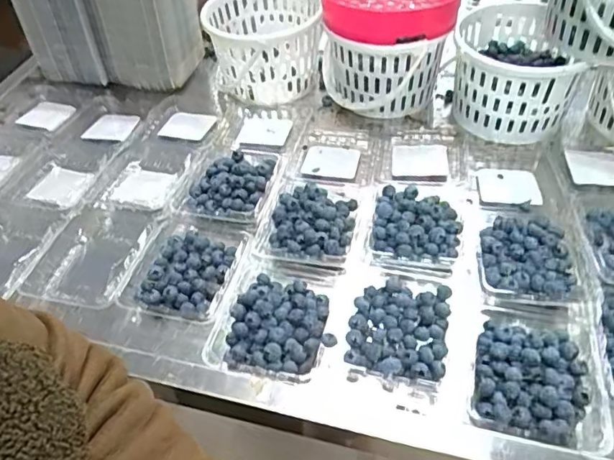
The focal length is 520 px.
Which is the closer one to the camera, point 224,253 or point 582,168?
point 224,253

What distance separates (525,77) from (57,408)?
1.963ft

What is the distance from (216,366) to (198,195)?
228 mm

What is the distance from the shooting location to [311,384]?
1.538 feet

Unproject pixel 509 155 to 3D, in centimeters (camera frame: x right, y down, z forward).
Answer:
(26.5, -9.7, 68.2)

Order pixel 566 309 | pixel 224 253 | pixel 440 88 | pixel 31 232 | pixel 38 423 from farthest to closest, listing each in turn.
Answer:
pixel 440 88 > pixel 31 232 > pixel 224 253 > pixel 566 309 > pixel 38 423

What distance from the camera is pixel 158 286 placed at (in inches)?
21.46

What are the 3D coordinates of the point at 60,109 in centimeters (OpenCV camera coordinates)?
(-37.4, -18.2, 79.0)

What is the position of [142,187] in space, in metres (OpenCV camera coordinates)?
(-0.203, -0.052, 0.646)

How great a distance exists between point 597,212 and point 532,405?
260 mm

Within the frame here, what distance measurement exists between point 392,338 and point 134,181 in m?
0.385

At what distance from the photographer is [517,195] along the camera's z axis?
625 mm

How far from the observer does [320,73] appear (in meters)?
0.779

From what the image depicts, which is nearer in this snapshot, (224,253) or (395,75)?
(224,253)

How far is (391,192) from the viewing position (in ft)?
1.965

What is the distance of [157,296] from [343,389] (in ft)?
0.680

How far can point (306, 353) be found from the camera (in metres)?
0.479

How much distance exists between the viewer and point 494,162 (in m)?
0.672

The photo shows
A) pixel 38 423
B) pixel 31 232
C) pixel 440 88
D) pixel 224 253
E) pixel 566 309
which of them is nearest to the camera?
pixel 38 423

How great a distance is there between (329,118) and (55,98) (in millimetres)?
431

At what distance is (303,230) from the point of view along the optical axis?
55.9 centimetres

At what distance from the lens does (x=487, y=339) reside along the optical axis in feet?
1.562

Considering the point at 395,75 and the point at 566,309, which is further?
the point at 395,75
